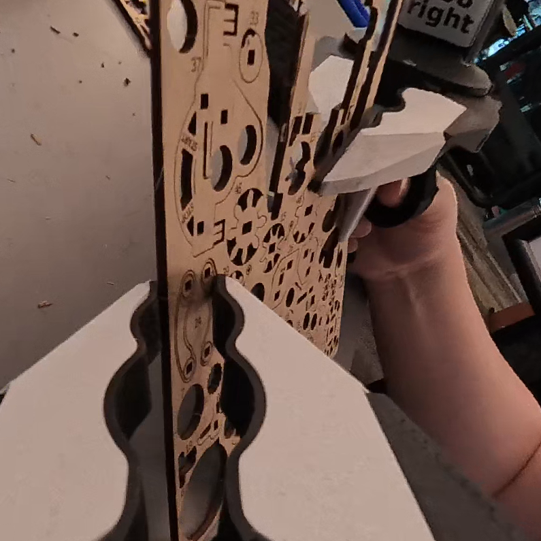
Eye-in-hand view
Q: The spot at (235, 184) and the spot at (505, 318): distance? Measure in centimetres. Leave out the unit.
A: 128.3
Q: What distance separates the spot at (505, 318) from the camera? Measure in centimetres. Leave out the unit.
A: 131.5
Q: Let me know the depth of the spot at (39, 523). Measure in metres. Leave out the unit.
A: 0.065
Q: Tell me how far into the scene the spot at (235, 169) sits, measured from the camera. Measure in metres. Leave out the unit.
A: 0.149
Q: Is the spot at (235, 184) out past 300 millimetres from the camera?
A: no
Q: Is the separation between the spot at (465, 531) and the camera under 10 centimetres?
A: yes
